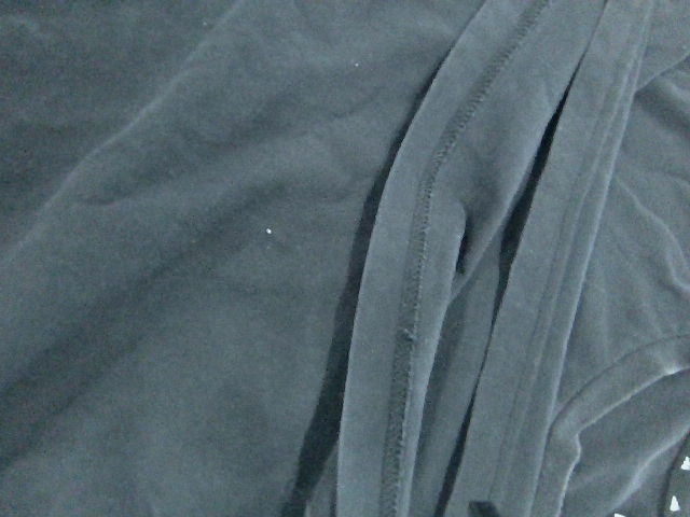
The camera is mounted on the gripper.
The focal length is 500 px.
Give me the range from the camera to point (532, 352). Maybe 0.209 m.
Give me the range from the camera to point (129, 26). Maybe 0.173 m.
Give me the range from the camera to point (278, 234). Maybe 0.183 m.
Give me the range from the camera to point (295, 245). Maybe 0.185 m.
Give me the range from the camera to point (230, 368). Maybe 0.177 m.
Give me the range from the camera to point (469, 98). Maybe 0.207 m.
